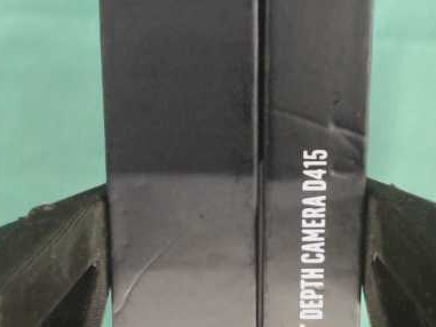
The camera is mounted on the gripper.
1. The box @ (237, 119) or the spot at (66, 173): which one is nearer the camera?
The box @ (237, 119).
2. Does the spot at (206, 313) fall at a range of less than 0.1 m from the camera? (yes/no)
No.
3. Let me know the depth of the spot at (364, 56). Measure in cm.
12.3 cm.
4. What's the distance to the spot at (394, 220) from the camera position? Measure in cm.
12.4 cm.
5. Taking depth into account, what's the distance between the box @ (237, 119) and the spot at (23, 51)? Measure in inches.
13.2 in.
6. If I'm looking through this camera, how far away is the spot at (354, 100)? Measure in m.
0.125 m.
